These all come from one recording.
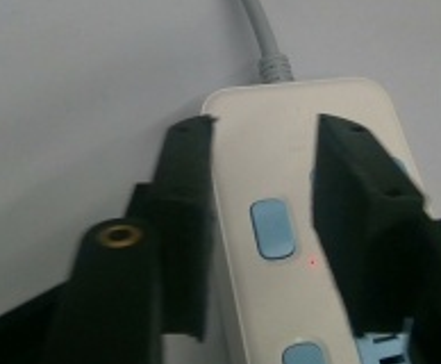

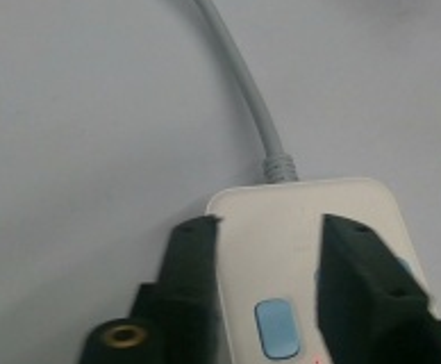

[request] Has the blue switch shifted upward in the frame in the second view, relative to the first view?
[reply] no
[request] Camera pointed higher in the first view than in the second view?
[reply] no
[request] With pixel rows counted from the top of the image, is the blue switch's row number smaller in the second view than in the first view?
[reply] no
